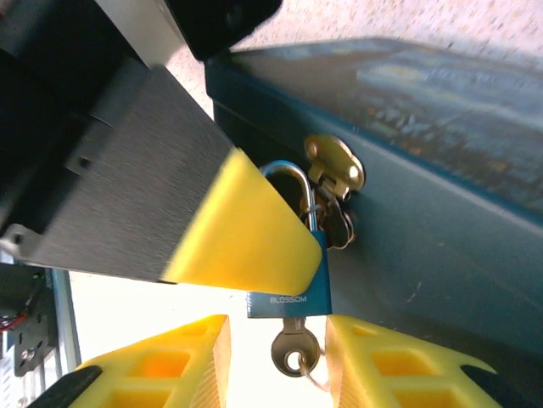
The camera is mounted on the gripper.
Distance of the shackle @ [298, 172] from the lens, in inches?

4.1 in

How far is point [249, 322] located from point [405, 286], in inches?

6.8 in

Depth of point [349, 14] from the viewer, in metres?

0.300 m

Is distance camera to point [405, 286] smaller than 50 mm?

no

